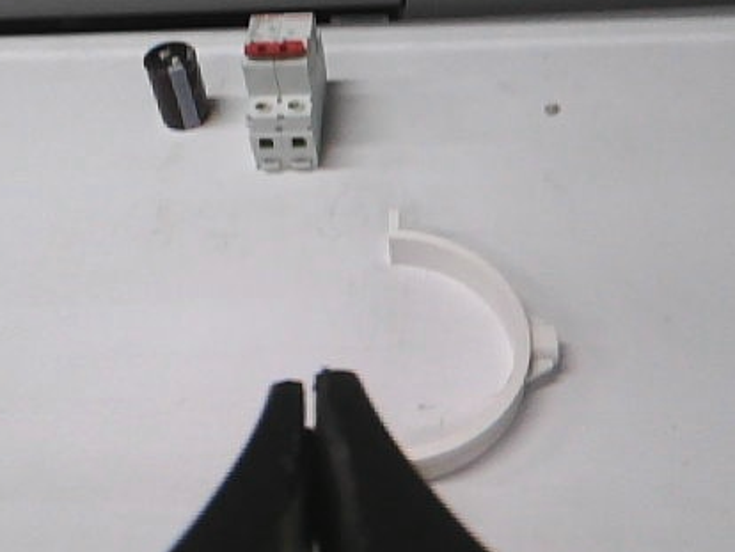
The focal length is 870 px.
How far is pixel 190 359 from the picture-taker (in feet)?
1.338

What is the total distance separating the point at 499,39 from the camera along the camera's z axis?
1.778 ft

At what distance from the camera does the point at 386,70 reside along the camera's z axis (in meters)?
0.530

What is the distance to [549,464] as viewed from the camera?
36.9cm

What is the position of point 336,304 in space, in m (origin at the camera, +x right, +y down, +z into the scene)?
(-0.015, 0.014, 0.423)

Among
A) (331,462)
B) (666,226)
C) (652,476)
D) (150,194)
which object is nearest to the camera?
(331,462)

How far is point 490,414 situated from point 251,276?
0.142m

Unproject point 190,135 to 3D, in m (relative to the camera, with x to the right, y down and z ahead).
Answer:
(-0.103, -0.082, 0.502)

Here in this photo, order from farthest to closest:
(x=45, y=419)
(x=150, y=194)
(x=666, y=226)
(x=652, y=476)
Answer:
(x=150, y=194)
(x=666, y=226)
(x=45, y=419)
(x=652, y=476)

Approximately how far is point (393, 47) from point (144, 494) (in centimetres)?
31.2

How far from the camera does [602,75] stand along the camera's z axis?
0.515 metres

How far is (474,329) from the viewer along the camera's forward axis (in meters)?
0.411

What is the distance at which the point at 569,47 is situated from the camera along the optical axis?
53.3 cm

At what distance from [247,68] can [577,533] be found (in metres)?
0.264

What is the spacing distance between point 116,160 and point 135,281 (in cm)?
9.2

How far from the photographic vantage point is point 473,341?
407mm

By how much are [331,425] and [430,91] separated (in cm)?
43.6

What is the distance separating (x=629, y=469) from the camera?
367 mm

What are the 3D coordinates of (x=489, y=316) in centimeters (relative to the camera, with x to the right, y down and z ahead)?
(5.6, 1.9, 41.5)

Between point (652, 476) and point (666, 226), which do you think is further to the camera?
point (666, 226)

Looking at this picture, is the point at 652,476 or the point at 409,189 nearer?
the point at 652,476

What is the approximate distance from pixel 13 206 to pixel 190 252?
11.2cm

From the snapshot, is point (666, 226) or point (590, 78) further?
point (590, 78)
